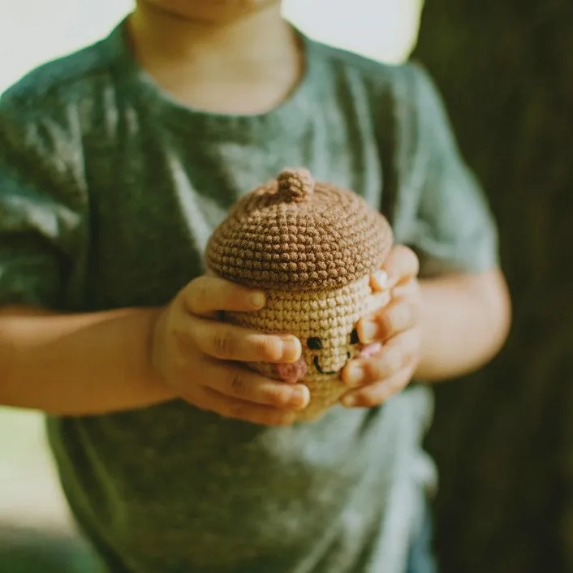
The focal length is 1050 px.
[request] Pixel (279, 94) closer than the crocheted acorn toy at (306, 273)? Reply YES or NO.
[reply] NO.
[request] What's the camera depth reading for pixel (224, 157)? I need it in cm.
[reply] Approx. 54.3cm.
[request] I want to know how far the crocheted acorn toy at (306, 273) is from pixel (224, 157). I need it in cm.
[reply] Approx. 14.1cm.
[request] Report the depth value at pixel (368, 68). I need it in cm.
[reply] Approx. 58.8cm.
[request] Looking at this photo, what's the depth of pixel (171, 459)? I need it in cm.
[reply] Approx. 56.7cm.
